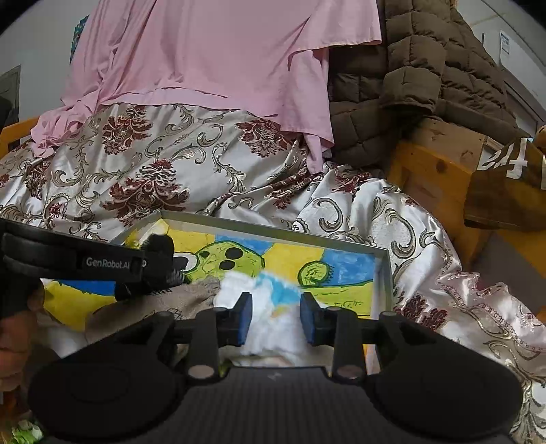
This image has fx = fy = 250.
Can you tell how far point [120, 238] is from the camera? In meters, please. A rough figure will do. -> approximately 0.31 meters
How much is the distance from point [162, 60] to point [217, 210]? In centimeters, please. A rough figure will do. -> approximately 74 centimeters
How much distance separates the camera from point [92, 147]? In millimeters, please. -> approximately 455 millimeters
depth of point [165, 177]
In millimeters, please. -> approximately 432 millimeters
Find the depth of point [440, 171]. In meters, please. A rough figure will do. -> approximately 0.36 meters
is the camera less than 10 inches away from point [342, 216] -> no
